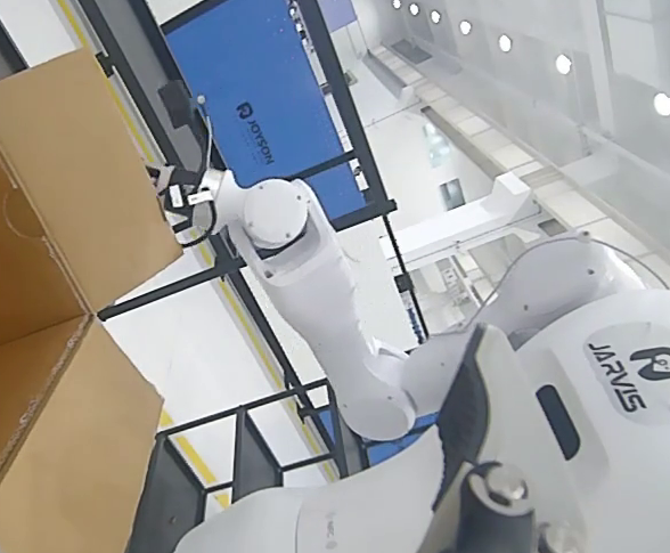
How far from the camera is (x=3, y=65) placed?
1.153 metres

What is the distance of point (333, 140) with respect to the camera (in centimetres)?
324.6

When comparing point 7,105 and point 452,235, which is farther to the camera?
point 452,235

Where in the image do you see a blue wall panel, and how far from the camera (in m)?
(261,120), 3.112 m

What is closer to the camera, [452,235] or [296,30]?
[296,30]

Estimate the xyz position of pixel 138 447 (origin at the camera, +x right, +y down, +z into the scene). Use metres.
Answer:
(-0.176, 0.157, 0.469)

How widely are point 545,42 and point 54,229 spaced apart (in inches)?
258.87

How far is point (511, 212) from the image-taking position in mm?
6138

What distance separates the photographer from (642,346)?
17.26 inches

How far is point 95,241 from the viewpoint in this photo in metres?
0.498

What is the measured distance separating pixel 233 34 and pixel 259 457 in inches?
86.50

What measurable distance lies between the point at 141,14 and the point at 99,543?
1.143 m

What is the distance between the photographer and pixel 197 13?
2.829m

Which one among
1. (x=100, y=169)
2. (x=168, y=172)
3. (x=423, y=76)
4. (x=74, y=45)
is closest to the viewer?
(x=100, y=169)

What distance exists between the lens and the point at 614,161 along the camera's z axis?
5.912 meters

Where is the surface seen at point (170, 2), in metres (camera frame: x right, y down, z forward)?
(-0.845, -1.440, 2.800)

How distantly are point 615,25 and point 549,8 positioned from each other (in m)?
0.734

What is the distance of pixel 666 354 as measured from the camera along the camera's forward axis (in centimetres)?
42.7
